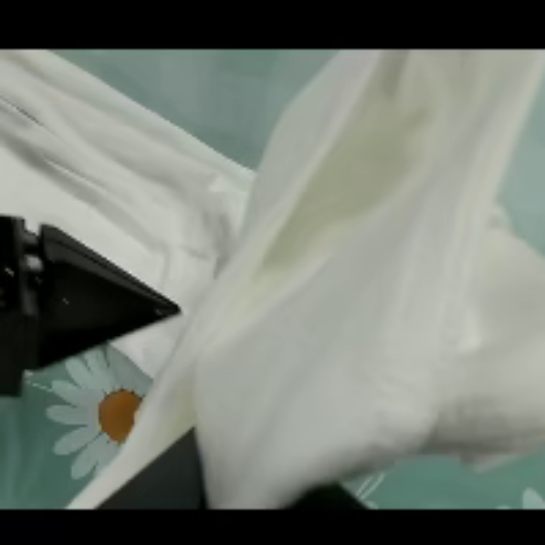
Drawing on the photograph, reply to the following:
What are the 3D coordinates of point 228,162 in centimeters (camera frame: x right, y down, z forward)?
(-3.1, -7.7, 44.7)

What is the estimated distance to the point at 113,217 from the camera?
458mm

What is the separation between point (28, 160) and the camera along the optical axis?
47.0 centimetres

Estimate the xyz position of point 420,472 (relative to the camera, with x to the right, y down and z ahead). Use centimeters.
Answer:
(9.8, 13.3, 42.0)

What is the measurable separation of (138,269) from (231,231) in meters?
0.074

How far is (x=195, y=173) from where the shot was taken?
0.451 metres

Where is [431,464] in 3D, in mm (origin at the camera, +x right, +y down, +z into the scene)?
(105, 128, 419)

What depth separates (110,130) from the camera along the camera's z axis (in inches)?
18.21

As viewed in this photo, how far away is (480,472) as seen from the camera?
414 mm

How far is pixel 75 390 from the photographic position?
18.00 inches

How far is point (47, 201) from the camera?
18.34 inches

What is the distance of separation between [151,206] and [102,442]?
0.583 ft

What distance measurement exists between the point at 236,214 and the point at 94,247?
4.30 inches

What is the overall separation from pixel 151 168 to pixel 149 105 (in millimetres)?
46

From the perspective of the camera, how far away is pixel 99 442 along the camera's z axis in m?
0.451

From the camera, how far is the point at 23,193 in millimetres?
469

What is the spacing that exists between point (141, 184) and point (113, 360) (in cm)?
13.1

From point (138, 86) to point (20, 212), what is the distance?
12.9cm
